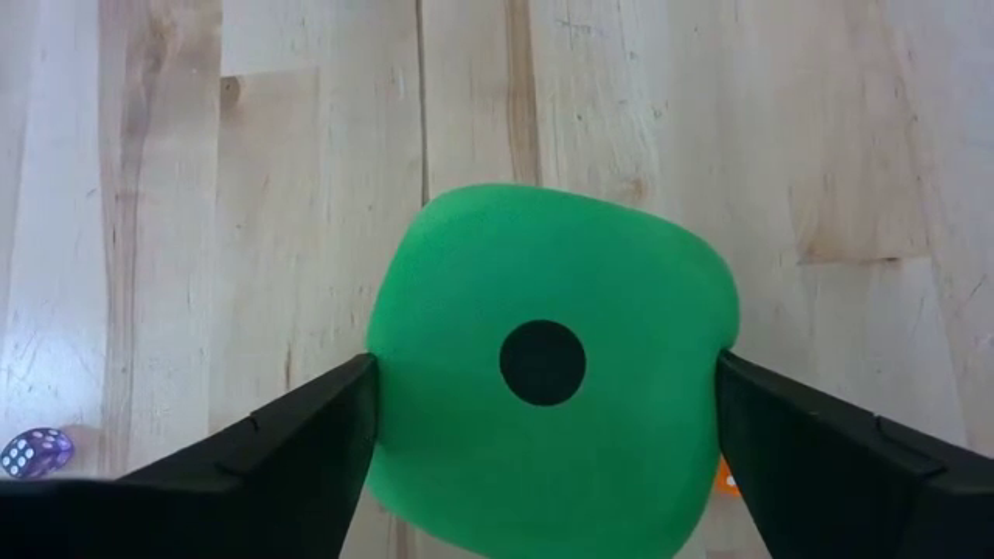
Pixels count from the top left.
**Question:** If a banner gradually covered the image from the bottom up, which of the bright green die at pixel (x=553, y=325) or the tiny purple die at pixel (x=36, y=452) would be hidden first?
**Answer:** the tiny purple die

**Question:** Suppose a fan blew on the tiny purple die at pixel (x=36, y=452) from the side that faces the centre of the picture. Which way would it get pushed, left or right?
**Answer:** left

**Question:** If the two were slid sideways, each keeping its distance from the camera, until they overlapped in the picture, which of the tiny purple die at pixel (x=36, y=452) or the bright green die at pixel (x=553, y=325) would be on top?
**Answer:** the bright green die

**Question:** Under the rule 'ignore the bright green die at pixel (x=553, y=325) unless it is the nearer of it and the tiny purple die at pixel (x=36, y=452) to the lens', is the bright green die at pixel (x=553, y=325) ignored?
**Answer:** no

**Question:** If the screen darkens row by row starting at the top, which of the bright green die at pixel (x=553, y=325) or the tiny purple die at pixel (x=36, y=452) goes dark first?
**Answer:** the bright green die

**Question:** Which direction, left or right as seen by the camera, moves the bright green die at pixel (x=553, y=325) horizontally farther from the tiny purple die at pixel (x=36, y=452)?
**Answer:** right

